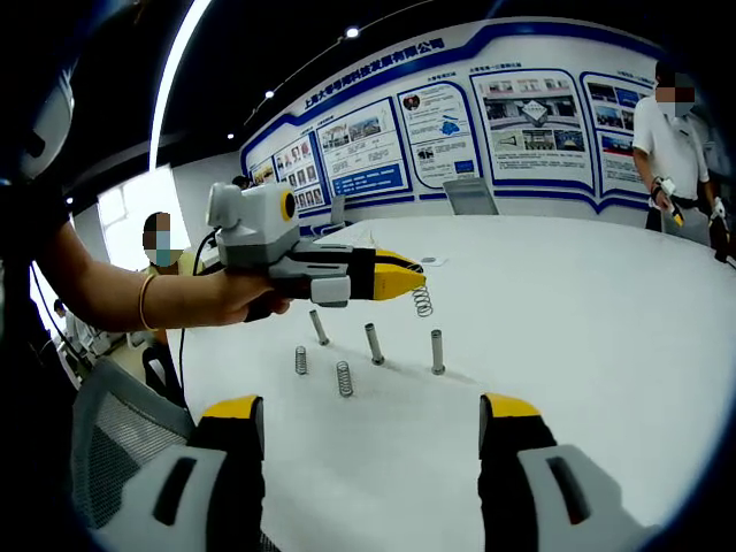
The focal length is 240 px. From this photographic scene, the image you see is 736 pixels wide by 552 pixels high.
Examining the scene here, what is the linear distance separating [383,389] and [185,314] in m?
0.226

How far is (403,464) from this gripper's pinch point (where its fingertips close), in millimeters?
109

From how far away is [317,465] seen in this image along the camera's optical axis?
18.0cm

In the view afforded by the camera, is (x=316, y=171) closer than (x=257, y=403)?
No

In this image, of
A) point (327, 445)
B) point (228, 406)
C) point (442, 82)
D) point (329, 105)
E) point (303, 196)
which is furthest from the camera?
point (303, 196)

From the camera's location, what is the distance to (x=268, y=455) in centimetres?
19.1

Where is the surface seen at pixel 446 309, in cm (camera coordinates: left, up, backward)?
(-12.2, -4.1, -38.4)

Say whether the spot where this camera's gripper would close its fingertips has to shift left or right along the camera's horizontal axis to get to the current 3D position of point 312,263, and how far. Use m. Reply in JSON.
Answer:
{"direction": "left", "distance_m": 0.054}

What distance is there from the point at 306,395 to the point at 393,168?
2.468 metres

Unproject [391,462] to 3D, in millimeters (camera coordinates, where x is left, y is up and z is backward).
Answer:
(-17, -159, -174)

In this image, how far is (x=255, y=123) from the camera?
3.181 metres

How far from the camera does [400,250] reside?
2.376 feet

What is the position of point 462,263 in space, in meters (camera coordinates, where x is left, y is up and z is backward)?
(-0.213, 0.049, -0.540)

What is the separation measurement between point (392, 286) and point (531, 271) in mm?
392

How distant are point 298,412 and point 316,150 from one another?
3234 mm

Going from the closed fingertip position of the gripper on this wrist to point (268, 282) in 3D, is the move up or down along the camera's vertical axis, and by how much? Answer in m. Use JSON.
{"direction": "up", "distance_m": 0.064}

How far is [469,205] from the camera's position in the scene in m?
1.427

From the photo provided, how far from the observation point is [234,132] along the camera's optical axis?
319.1 centimetres

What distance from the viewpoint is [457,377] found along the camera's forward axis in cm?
25.1

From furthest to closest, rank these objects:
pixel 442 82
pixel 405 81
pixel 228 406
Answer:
pixel 405 81, pixel 442 82, pixel 228 406

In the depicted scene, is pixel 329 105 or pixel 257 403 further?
pixel 329 105

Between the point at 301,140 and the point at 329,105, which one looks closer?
the point at 329,105

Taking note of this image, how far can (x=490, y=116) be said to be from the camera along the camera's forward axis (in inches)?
59.10

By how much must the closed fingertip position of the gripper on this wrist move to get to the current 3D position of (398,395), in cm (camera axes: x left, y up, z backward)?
(-2.5, -6.1, -12.4)

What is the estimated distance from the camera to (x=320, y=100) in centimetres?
235.3

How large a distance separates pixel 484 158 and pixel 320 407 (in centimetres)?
219.4

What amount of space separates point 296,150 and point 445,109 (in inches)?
86.50
